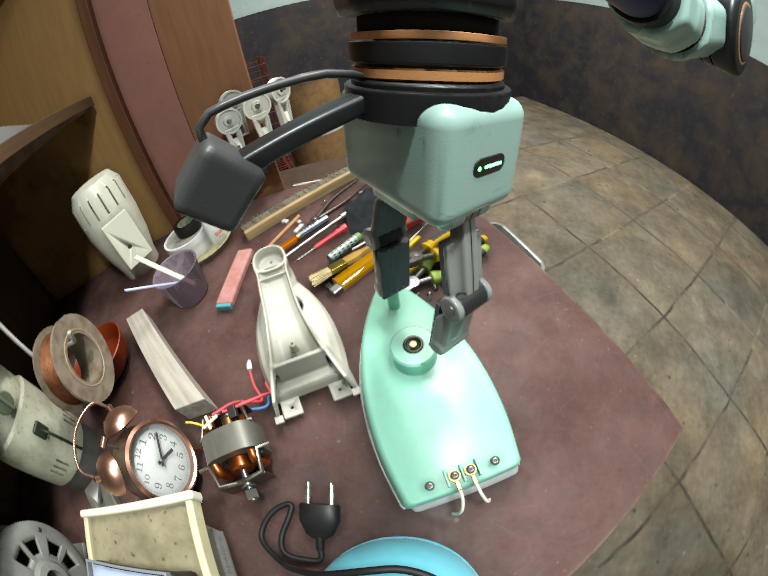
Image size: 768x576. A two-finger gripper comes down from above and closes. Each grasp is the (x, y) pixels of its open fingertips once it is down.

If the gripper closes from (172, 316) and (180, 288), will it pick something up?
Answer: Yes

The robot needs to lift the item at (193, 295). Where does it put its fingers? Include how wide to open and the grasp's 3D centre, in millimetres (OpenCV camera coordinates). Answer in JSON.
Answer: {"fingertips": [[170, 310], [212, 274]], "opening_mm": 76, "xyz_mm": [-257, 6, 369]}

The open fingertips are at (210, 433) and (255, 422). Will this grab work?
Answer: No

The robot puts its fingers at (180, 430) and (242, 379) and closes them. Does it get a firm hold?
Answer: No

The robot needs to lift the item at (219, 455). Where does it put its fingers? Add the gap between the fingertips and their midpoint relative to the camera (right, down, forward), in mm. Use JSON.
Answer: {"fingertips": [[201, 445], [286, 449]], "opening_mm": 90, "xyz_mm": [-126, 141, 235]}

